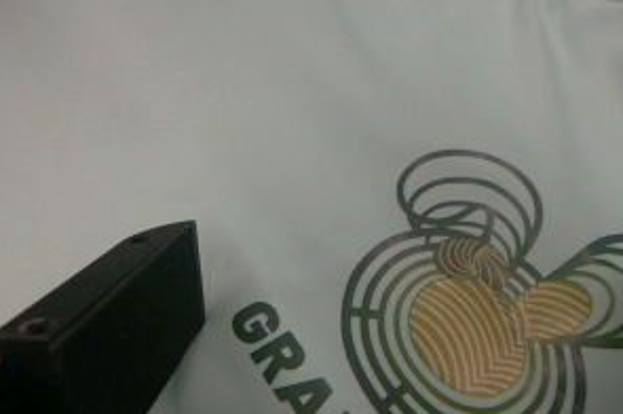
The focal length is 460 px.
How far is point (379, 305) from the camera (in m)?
0.095
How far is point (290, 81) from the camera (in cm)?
12.4
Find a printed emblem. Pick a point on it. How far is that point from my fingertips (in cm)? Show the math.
Where the fingertips would meet: at (413, 229), depth ≈ 11.2 cm
Printed emblem: at (469, 328), depth ≈ 9.3 cm
Ahead = object depth − fingertip depth = 9.3 − 11.2 = -1.9 cm
Right of the fingertips ≈ 1.0 cm
Down from the fingertips ≈ 1.9 cm
Total distance = √(ahead² + right² + down²) = √((-1.9)² + 1.0² + 1.9²) = 2.9 cm
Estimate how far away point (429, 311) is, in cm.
9.5
